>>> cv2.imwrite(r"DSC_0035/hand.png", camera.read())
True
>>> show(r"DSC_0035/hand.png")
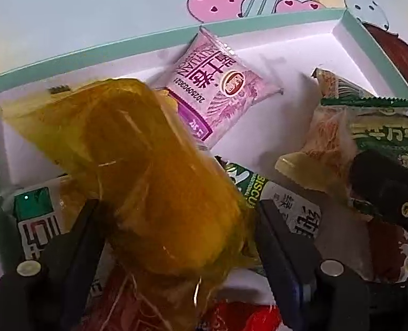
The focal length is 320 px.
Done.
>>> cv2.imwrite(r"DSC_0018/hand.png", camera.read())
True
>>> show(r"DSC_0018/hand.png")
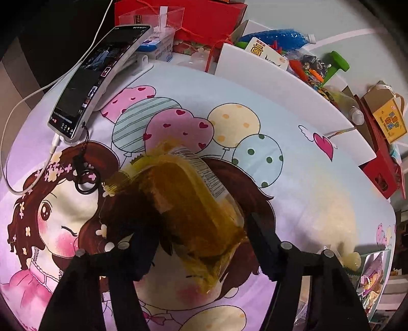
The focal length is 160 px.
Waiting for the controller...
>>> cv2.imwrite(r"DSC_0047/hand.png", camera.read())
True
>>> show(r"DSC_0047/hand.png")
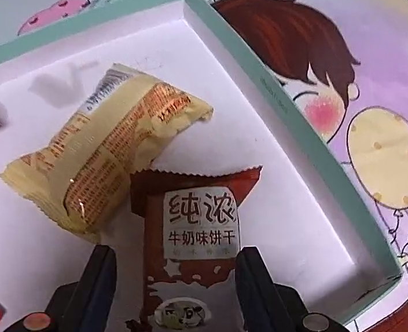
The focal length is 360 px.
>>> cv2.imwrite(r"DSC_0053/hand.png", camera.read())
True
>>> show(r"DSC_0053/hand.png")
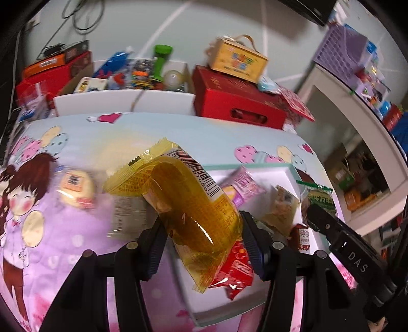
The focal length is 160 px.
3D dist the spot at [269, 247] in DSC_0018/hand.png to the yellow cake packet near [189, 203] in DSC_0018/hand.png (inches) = 2.2
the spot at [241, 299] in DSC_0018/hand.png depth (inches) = 4.2
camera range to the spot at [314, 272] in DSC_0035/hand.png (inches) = 3.1
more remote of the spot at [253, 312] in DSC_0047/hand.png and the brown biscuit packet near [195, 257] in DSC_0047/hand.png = brown biscuit packet near [195, 257] in DSC_0047/hand.png
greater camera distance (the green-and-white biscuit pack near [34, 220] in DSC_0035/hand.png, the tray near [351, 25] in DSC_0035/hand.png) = tray
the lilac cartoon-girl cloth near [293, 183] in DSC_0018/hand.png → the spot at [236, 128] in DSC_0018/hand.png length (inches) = 3.5
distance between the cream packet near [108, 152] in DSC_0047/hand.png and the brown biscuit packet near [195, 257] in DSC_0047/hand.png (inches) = 2.3
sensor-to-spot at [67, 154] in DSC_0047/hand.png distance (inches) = 5.7
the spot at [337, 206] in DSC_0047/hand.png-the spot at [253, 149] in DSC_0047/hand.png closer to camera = spot at [337, 206] in DSC_0047/hand.png
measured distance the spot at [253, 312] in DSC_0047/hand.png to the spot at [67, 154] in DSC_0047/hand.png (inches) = 4.0
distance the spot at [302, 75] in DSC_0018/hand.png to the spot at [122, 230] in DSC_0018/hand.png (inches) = 17.5
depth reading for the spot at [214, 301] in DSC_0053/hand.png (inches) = 6.5
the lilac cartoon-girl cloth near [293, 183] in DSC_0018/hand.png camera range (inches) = 6.1
